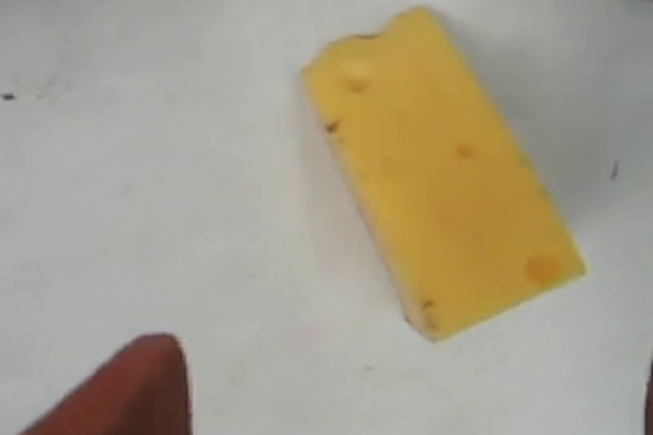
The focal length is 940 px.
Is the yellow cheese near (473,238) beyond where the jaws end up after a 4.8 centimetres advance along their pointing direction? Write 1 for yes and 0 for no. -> 1
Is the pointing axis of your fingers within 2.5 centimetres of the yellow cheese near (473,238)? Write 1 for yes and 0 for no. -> 1
